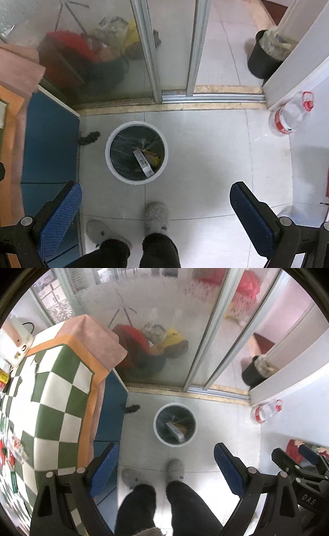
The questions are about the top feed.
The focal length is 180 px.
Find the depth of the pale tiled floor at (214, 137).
97 centimeters.
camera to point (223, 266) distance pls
78 centimeters.
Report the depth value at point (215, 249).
82 centimeters.
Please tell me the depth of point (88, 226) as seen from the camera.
85 centimeters.
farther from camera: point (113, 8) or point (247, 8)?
Point (247, 8).
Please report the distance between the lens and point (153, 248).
60 centimeters.
